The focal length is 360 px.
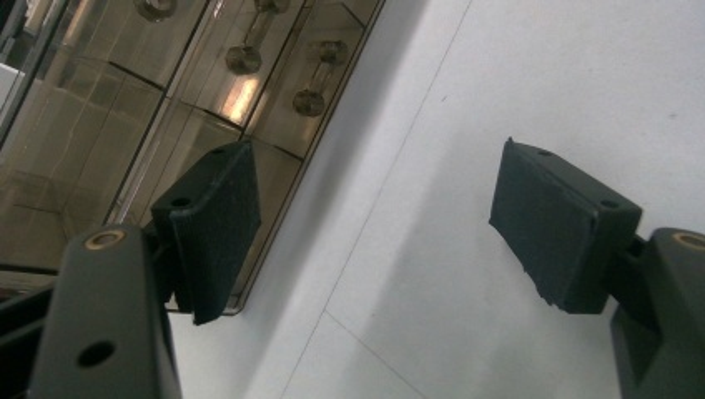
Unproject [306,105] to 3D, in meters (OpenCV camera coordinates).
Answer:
(-0.020, -0.042, 0.161)

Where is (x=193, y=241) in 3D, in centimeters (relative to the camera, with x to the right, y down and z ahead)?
(-3.2, 0.9, 7.3)

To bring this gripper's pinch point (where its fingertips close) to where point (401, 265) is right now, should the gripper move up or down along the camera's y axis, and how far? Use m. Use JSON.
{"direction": "down", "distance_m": 0.028}

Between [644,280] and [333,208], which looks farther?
[333,208]

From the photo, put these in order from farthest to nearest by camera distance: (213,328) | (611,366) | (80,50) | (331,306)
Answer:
(213,328), (331,306), (80,50), (611,366)

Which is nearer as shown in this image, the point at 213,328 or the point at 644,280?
the point at 644,280

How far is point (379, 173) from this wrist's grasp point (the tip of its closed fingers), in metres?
0.04

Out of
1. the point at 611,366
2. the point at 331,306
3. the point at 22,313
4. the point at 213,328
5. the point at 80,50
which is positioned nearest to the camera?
the point at 22,313

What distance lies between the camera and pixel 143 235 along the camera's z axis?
0.230ft

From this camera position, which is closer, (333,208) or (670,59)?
(670,59)

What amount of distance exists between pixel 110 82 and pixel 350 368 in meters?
0.12

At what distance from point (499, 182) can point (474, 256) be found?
0.03 meters

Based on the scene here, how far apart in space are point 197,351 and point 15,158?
12.4 centimetres

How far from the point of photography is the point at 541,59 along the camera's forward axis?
117 millimetres

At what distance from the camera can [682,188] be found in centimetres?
8.6

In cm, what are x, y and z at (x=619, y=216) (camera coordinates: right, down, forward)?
(5.0, 0.3, 6.6)

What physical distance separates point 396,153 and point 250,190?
0.214 ft

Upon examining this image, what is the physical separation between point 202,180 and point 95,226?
7.0cm

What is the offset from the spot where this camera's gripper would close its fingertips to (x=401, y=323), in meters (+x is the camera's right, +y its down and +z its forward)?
(0.012, 0.046, 0.014)

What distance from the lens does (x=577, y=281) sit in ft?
0.24

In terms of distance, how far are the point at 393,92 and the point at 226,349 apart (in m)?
0.14

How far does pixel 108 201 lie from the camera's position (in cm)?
12.4

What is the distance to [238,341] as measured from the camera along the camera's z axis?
6.66 inches

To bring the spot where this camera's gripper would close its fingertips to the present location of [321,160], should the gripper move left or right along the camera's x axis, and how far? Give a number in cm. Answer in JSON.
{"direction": "left", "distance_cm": 1.9}

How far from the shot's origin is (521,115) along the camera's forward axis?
116 millimetres

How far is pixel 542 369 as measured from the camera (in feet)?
0.30

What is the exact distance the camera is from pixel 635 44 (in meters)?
0.10
